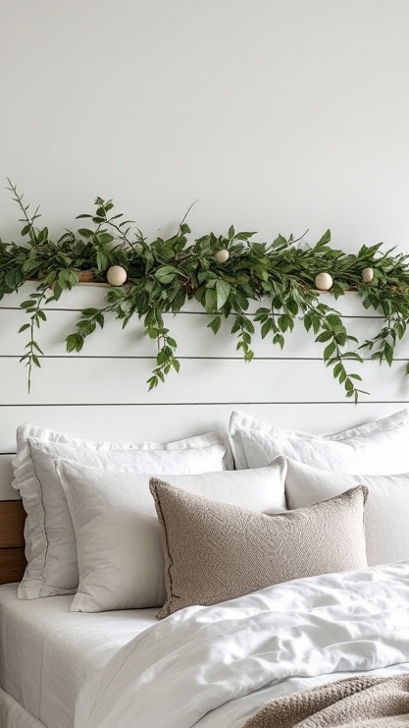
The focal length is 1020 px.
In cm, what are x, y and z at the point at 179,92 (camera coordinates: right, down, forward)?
(-8, -92, 352)

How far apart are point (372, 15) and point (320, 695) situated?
9.14 ft

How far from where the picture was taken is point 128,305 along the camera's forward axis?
3.30 meters

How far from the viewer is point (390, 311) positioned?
11.9 feet

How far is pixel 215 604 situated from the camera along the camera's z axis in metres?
2.45

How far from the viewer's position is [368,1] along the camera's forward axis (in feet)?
12.5

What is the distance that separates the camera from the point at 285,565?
102 inches

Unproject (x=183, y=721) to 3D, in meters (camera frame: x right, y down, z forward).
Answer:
(-0.04, 0.65, 1.83)

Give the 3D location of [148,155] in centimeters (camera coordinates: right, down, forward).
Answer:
(-19, -70, 347)

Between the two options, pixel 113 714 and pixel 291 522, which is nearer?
pixel 113 714

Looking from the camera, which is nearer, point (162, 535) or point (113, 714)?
point (113, 714)

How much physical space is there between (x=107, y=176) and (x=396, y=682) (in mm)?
2096

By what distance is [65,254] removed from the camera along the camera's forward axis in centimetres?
322

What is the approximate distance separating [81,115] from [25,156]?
9.4 inches

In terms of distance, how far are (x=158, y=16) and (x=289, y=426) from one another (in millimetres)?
1454

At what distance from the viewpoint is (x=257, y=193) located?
361 centimetres

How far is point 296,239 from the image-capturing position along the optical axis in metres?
3.63

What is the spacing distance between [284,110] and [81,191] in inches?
32.0

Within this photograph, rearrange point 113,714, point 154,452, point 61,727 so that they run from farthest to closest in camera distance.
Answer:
point 154,452, point 61,727, point 113,714

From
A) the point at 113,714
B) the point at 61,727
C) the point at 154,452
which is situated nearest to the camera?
the point at 113,714

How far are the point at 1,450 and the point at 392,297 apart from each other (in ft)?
4.81

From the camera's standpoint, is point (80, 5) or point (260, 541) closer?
point (260, 541)

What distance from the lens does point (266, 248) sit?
3595 mm
